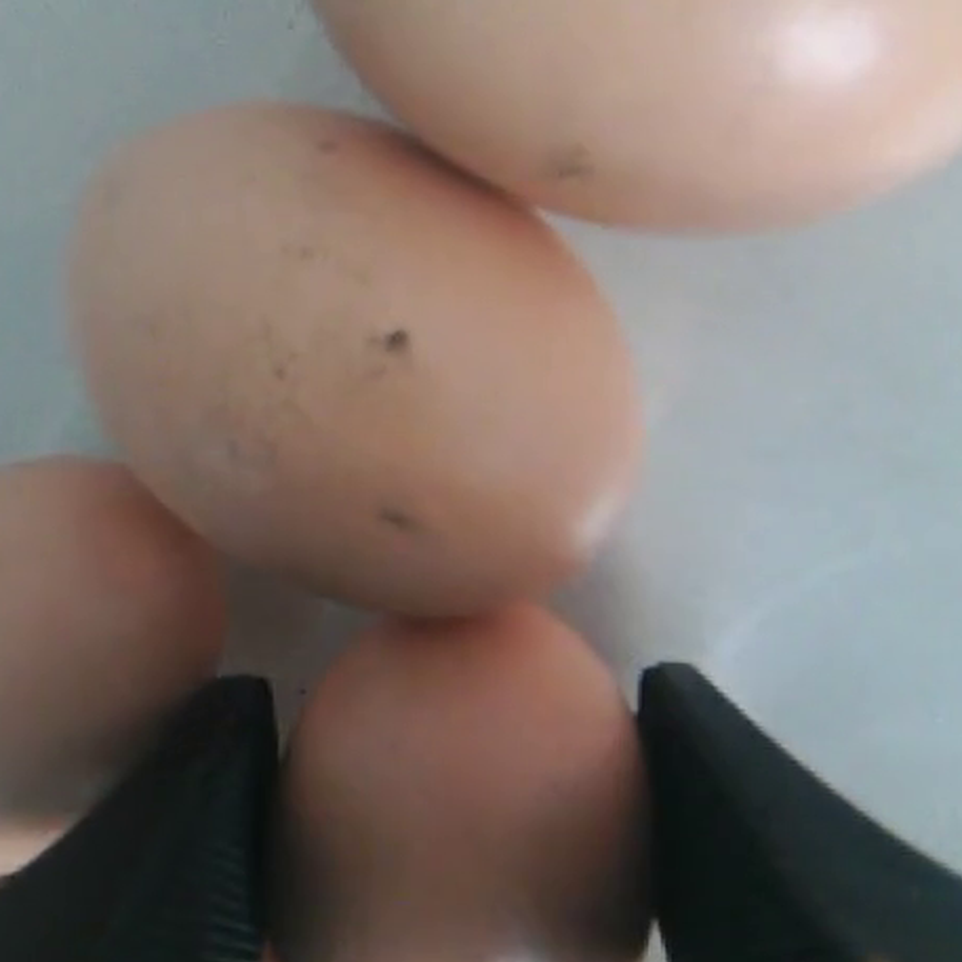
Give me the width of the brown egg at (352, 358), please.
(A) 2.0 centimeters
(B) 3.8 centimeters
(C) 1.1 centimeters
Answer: (B) 3.8 centimeters
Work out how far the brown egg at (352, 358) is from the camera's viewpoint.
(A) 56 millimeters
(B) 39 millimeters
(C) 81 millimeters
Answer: (C) 81 millimeters
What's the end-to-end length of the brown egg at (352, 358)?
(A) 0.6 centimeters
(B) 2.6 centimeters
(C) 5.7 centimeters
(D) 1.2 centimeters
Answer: (C) 5.7 centimeters
